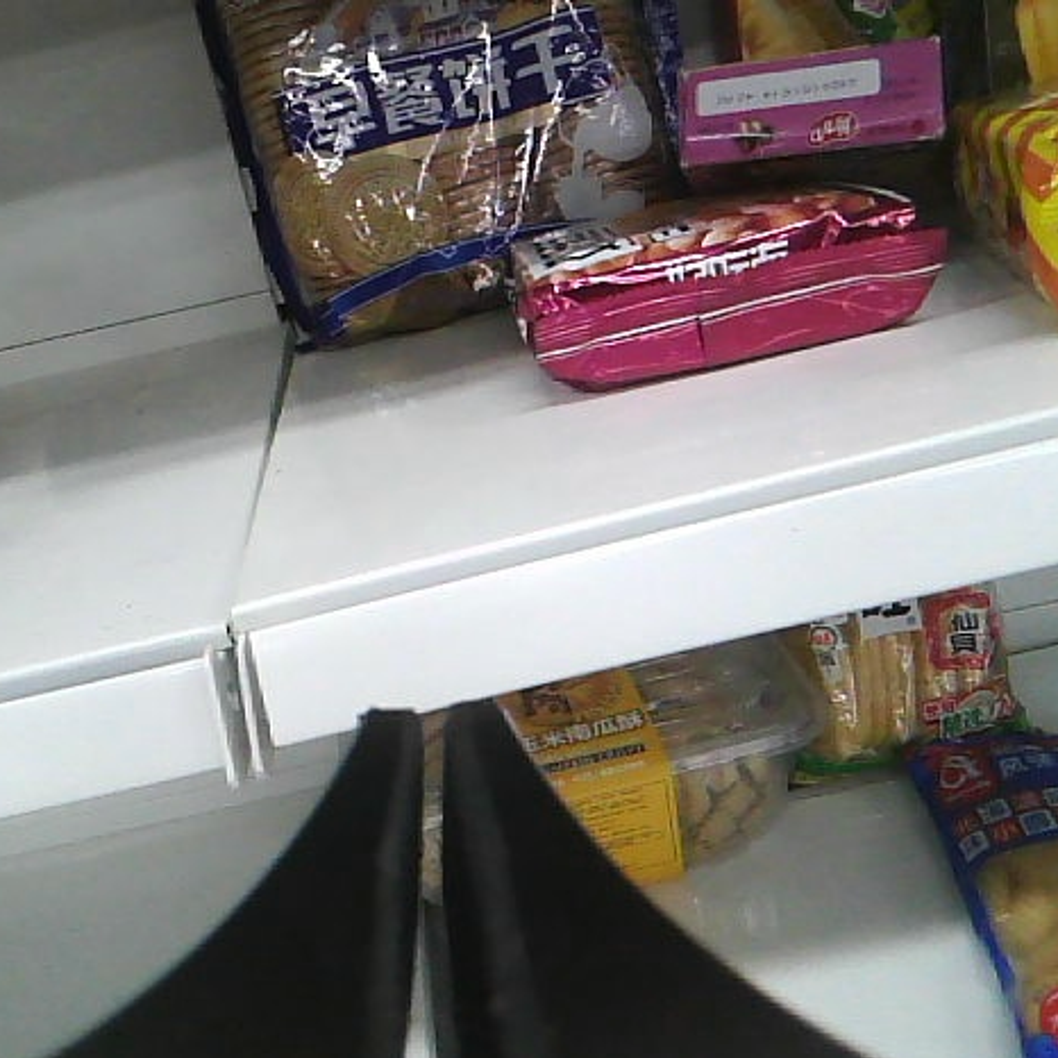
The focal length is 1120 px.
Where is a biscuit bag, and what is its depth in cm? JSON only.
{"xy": [412, 135], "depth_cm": 47.3}
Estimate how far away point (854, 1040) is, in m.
0.475
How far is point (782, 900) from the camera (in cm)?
55.2
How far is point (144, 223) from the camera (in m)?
0.578
